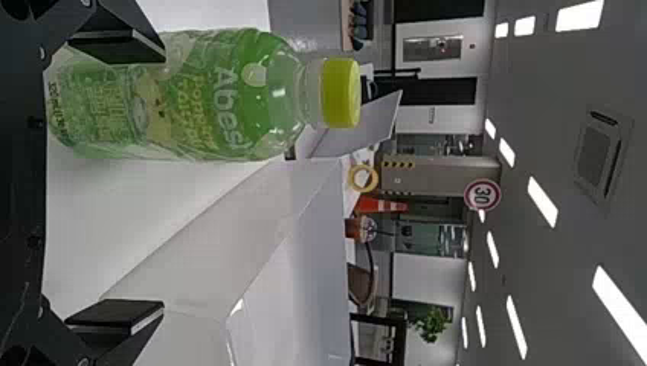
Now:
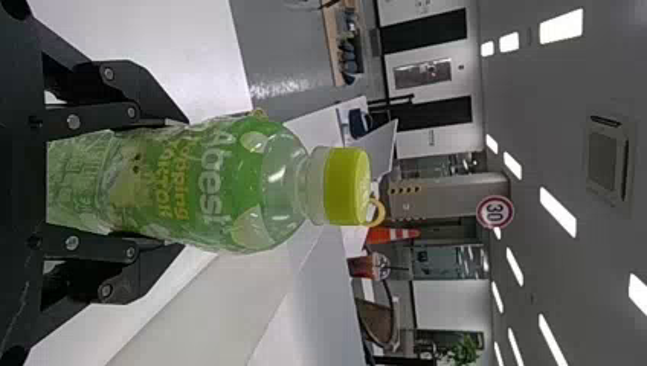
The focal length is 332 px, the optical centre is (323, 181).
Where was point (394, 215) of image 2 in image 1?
[384, 187]
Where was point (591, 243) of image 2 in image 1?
[568, 234]
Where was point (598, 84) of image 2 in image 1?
[604, 80]
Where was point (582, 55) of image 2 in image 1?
[594, 48]
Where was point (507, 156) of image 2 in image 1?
[503, 142]
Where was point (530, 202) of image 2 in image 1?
[517, 189]
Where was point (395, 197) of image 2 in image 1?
[388, 170]
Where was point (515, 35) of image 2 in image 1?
[531, 19]
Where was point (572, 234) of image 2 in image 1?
[552, 224]
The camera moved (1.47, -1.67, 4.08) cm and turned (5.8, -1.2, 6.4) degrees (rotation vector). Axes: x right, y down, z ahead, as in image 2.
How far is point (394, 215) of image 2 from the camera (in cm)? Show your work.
Same point in image 1: (384, 187)
Lens distortion: small
With the camera's turn undone = (384, 187) rotated by (-5.8, 1.2, -6.4) degrees = (394, 213)
Disparity in y = 213 - 215 = -2 px, too small to triangulate
Depth ~ 839.8 cm
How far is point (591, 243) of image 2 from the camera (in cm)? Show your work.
Same point in image 1: (568, 234)
Lens distortion: small
With the camera's turn undone = (568, 234) rotated by (-5.8, 1.2, -6.4) degrees = (590, 241)
Disparity in y = 241 - 243 = -2 px, too small to triangulate
Depth ~ 376.4 cm
